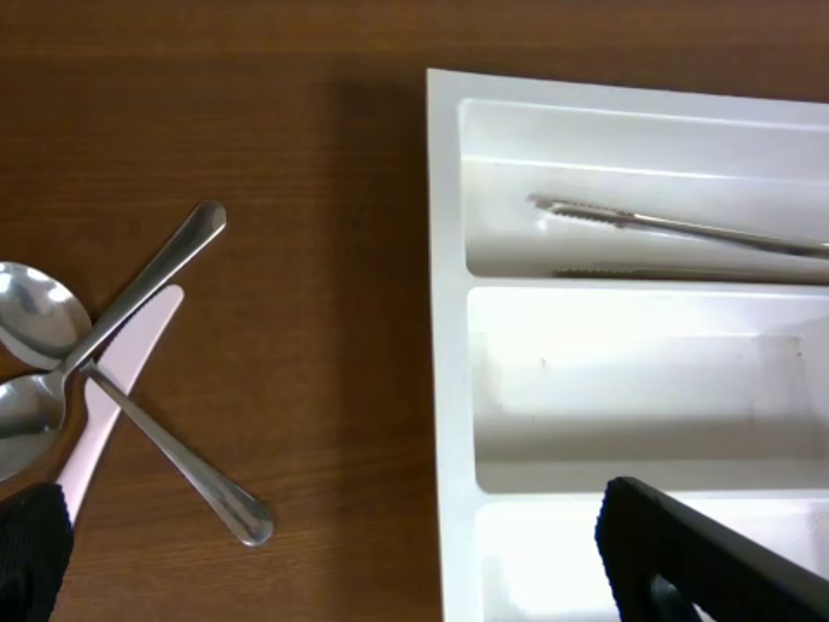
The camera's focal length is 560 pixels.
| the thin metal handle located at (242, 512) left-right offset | 4.8 cm to the left |
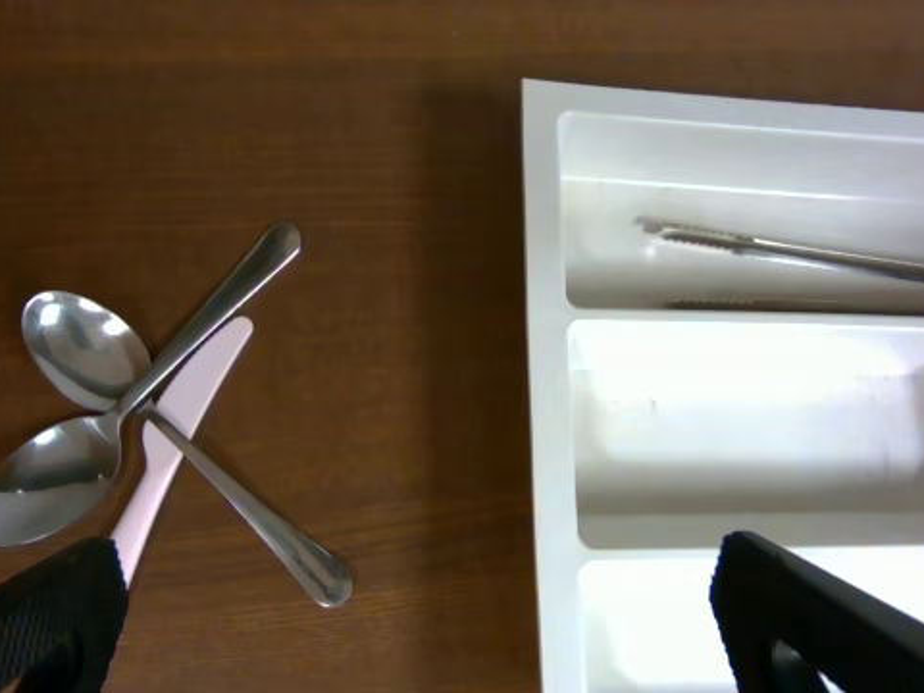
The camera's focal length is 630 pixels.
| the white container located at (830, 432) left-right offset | 21.4 cm to the right |
